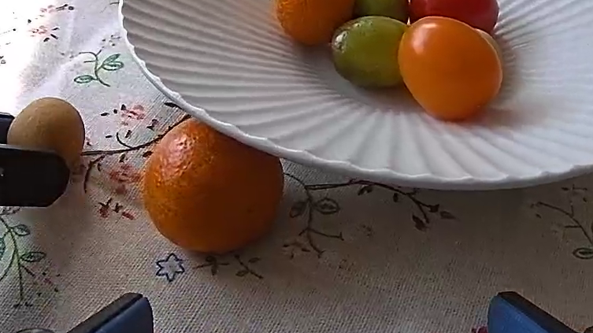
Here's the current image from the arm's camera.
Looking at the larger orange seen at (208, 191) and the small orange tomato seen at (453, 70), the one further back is the small orange tomato.
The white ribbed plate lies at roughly twenty centimetres from the camera.
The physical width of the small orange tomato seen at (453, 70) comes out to four centimetres.
